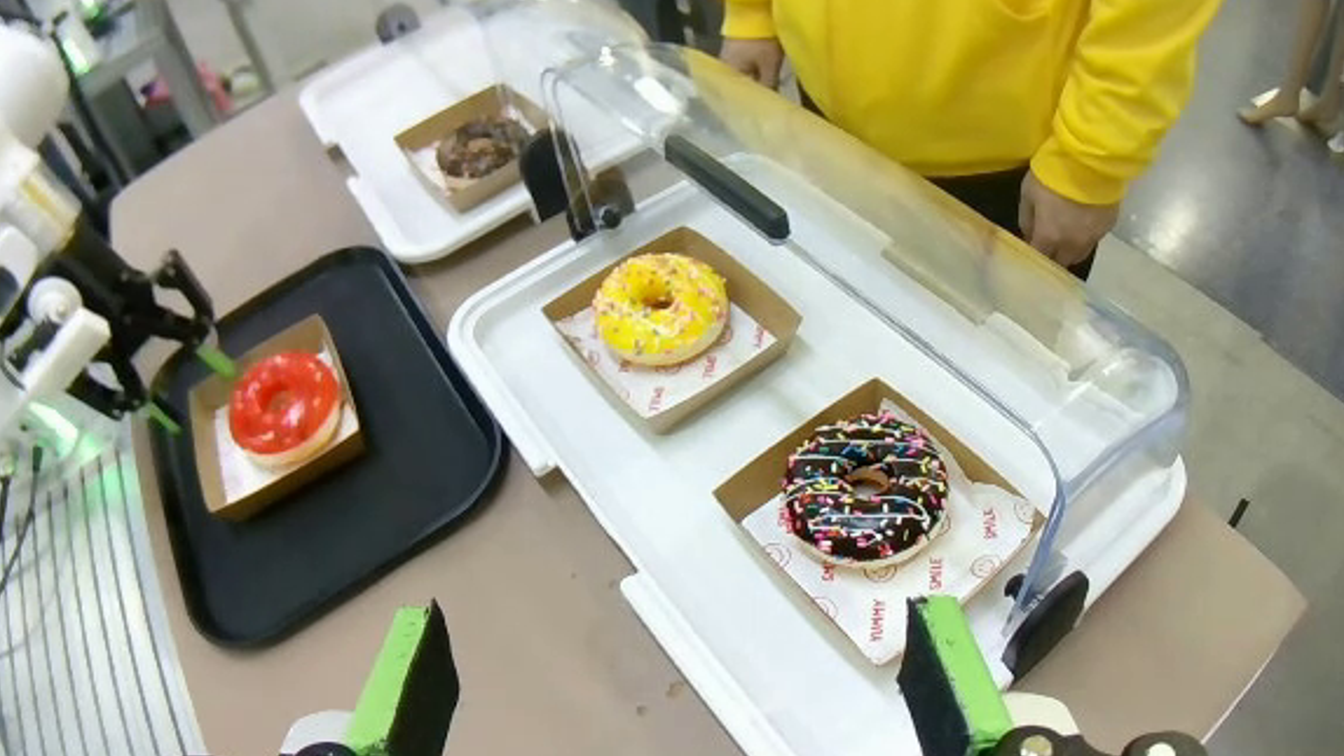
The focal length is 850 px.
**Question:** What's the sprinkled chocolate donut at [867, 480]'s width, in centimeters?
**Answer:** Approx. 9.2 cm.

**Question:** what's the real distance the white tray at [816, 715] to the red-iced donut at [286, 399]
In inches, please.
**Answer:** Approx. 17.2 in.

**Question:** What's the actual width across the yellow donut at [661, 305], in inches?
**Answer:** Approx. 3.7 in.

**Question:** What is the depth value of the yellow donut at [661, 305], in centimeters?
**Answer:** Approx. 59.5 cm.

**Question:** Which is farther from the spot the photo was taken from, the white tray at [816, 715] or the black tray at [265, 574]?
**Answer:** The black tray.

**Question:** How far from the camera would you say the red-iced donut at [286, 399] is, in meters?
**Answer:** Approx. 0.575 m.

